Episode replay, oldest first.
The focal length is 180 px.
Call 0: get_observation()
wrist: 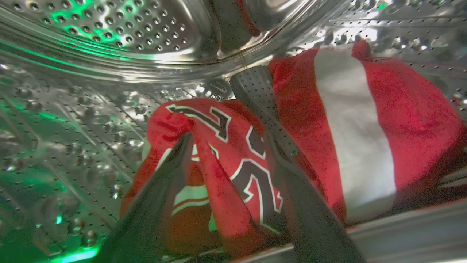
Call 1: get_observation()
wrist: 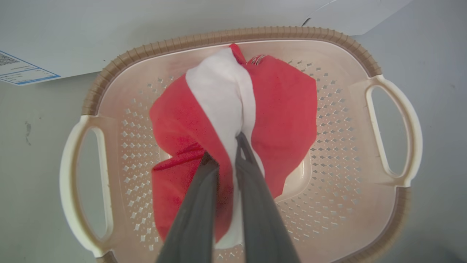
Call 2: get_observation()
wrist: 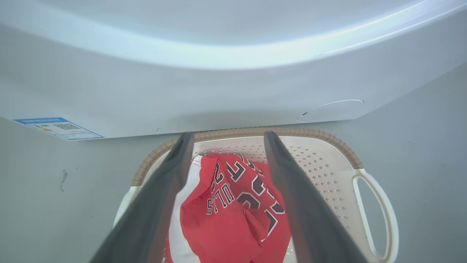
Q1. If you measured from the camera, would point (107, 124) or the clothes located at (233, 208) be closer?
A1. When point (107, 124) and the clothes located at (233, 208) are compared by distance to the camera, the closer is the clothes located at (233, 208).

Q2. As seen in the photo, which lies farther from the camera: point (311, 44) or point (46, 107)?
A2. Between point (46, 107) and point (311, 44), the one that lies farther from the camera is point (46, 107).

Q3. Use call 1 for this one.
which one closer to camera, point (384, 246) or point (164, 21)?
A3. Point (384, 246) and point (164, 21) differ in depth, and the closer of them is point (384, 246).

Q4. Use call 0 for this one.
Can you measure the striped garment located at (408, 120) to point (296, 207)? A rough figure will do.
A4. The striped garment located at (408, 120) and point (296, 207) are 6in apart.

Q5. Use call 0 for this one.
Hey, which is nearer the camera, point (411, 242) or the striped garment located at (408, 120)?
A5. In the comparison between point (411, 242) and the striped garment located at (408, 120), the closer to the camera is point (411, 242).

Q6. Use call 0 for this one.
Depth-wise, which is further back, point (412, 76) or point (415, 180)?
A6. Between point (412, 76) and point (415, 180), the one lying at greater depth is point (412, 76).

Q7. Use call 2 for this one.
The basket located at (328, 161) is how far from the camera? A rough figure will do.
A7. The basket located at (328, 161) appears at a camera distance of 11in.

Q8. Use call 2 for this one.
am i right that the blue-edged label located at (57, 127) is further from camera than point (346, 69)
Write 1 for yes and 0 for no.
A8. 1

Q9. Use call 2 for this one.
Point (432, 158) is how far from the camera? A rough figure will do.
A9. The estimated depth of point (432, 158) from the camera is 17in.

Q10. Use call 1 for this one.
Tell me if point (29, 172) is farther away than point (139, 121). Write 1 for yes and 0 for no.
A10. 1

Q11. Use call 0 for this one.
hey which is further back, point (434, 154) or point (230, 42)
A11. Of the two, point (434, 154) and point (230, 42), the farther is point (230, 42).

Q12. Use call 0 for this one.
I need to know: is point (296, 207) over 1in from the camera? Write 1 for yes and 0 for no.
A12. 1

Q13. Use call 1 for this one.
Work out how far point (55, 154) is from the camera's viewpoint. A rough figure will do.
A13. From where the picture was taken, point (55, 154) is about 12in away.

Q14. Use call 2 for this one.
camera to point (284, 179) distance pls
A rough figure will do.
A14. By my estimate, point (284, 179) is 3in from the camera.

